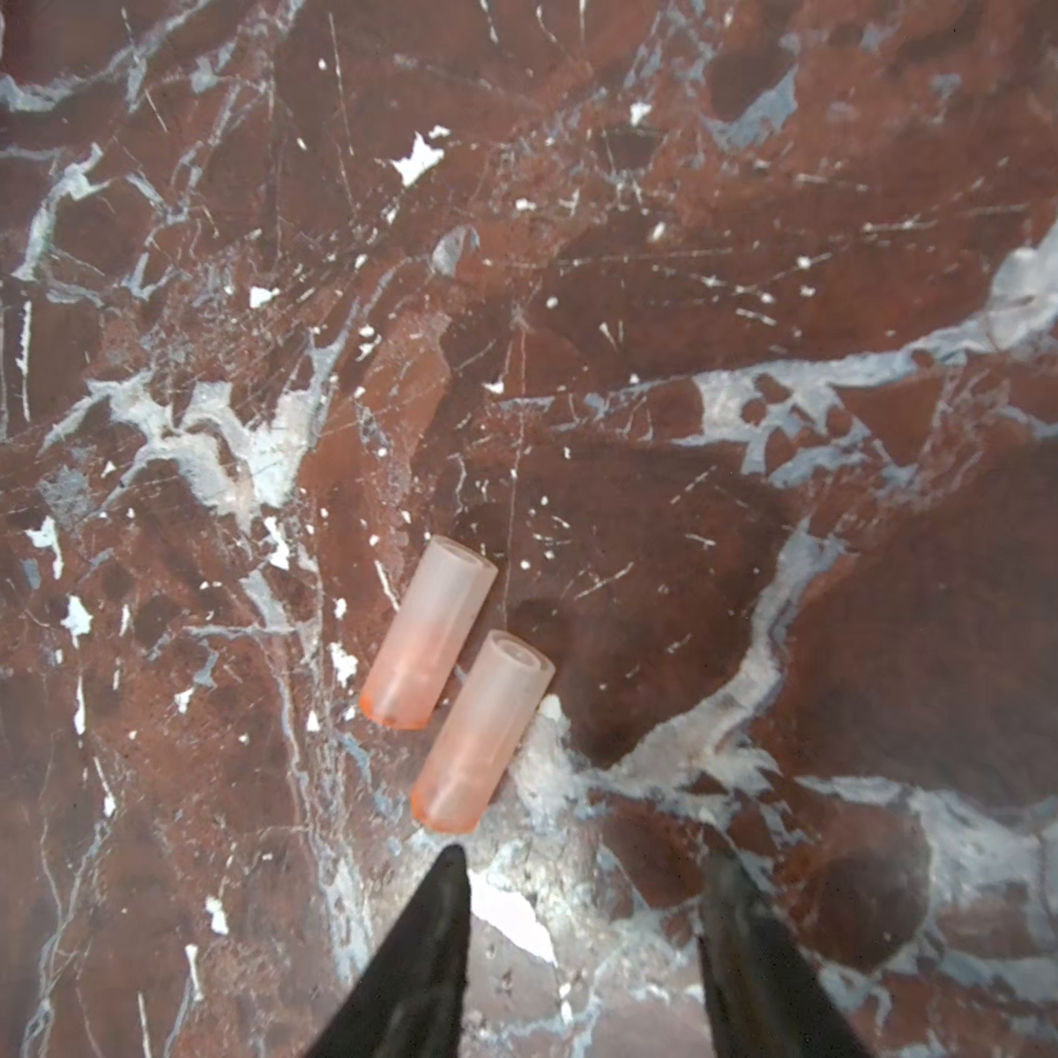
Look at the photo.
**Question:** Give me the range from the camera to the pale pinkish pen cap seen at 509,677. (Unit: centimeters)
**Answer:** 11.6 centimeters or so.

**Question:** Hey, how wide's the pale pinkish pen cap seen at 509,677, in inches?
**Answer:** I'd estimate 0.6 inches.

